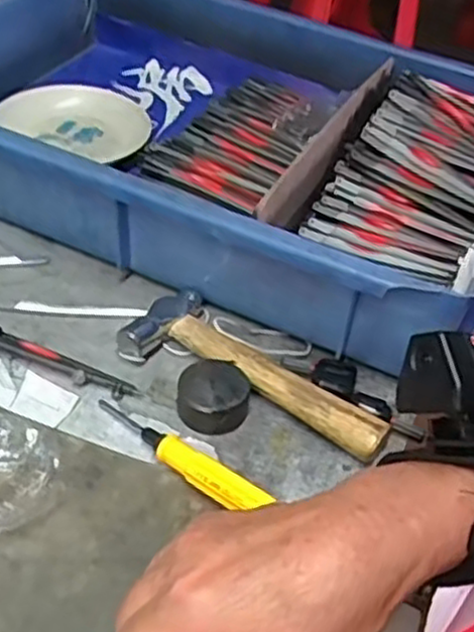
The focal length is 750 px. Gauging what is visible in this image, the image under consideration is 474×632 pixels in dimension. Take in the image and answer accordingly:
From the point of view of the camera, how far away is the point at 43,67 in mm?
671

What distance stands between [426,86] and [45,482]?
41.2 cm

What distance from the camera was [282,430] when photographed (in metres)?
0.409

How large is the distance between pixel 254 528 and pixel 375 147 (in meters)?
0.345

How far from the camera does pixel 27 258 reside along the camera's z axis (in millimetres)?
496

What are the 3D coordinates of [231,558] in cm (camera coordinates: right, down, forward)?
(-0.2, 8.0, 24.5)

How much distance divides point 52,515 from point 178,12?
480mm

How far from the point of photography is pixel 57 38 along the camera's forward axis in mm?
678

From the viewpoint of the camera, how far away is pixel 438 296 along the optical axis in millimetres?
386

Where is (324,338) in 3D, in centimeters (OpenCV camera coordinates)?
(5.2, 1.3, 44.6)

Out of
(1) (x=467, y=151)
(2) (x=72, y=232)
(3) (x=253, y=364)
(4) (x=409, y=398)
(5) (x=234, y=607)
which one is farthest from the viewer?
(1) (x=467, y=151)

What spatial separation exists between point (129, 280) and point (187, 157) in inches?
4.49

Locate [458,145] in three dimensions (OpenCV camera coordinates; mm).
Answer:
(159, -122, 547)

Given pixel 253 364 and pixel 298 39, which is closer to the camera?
pixel 253 364

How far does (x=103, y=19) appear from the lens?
70.0 cm

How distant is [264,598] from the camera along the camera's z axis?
0.235 m

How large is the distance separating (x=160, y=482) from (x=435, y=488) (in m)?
0.156

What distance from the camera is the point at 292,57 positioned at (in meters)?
0.647

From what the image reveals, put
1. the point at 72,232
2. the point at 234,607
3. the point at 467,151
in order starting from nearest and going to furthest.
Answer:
the point at 234,607 < the point at 72,232 < the point at 467,151

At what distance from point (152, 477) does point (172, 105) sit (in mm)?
393

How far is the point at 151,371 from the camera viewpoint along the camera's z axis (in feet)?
1.419

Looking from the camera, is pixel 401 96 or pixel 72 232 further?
pixel 401 96

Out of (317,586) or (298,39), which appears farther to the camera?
(298,39)
